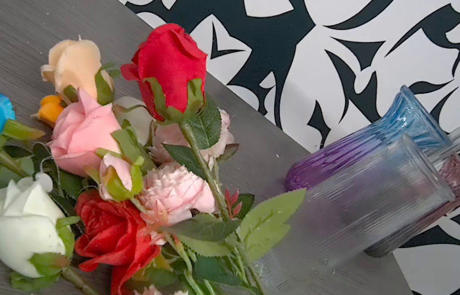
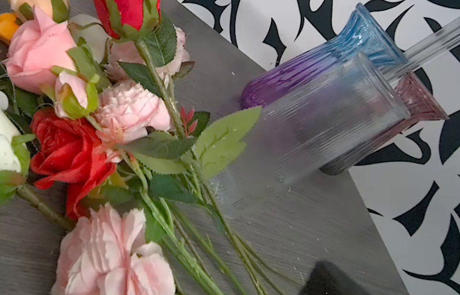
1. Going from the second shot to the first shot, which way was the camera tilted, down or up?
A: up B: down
A
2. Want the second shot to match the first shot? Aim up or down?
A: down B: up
B
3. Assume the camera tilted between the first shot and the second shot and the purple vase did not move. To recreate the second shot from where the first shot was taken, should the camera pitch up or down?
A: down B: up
A
